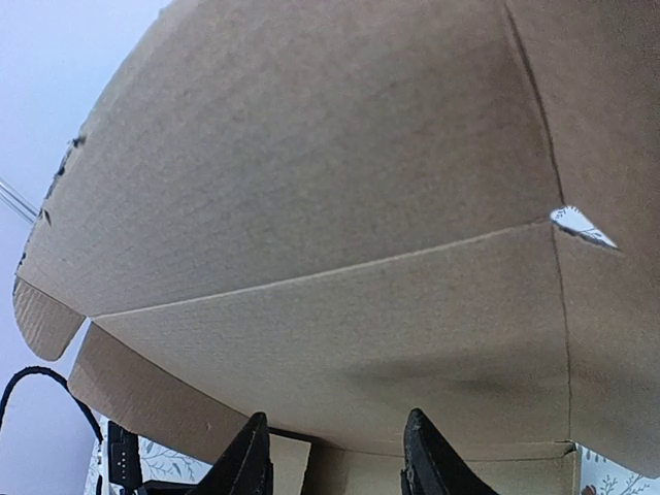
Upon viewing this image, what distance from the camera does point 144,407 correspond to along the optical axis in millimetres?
217

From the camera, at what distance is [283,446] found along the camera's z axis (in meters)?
0.260

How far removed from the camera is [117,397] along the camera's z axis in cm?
20.6

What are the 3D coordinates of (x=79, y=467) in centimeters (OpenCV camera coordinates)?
(-55.5, 49.0, 52.9)

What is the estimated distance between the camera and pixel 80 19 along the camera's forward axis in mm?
400

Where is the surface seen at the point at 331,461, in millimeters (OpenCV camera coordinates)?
(0, 202, 287)

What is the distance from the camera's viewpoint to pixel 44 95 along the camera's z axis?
489 mm

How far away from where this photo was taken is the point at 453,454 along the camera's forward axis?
0.229 ft

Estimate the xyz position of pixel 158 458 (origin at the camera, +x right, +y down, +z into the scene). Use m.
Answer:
(-0.270, 0.332, 0.434)

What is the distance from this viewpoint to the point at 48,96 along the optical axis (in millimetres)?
493

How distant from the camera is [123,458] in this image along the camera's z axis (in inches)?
7.71

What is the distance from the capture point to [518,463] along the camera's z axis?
0.653 ft

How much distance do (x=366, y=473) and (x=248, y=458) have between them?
250 millimetres

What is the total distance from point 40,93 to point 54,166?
183 millimetres
